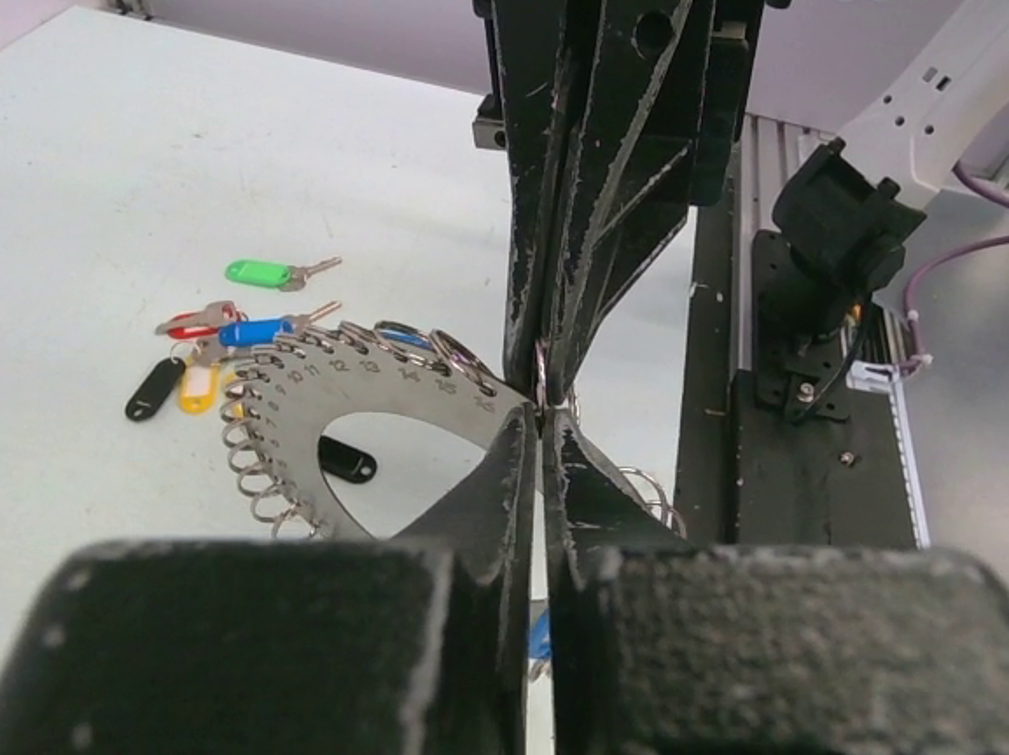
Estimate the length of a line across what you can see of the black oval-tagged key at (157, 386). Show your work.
True size ≈ 4.8 cm
Endpoints: (132, 421), (178, 359)
Apparent size = √((178 − 132)² + (421 − 359)²) = 77 px
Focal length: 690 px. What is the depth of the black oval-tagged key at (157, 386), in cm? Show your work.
Distance from the camera = focal length × true size ÷ apparent size = 690 × 4.8 ÷ 77 = 43.0 cm
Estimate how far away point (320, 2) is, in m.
0.764
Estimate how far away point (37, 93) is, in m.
0.629
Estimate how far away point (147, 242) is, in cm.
52.8
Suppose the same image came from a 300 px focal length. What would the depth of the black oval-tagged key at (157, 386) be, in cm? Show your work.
Distance from the camera = focal length × true size ÷ apparent size = 300 × 4.8 ÷ 77 = 18.7 cm
